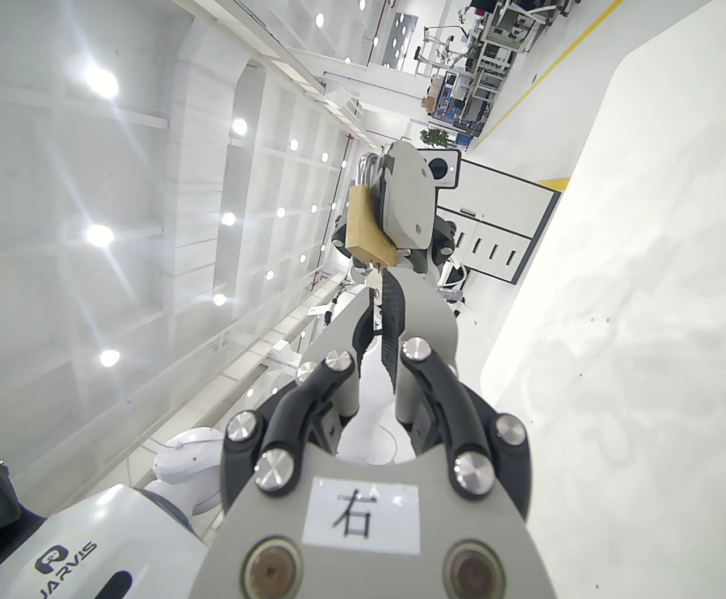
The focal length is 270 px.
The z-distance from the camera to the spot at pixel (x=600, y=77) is 6 ft.
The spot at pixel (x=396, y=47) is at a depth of 20 ft.
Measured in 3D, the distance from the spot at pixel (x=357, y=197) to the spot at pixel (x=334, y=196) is 27 ft.
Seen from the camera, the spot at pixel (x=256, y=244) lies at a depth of 19 ft.
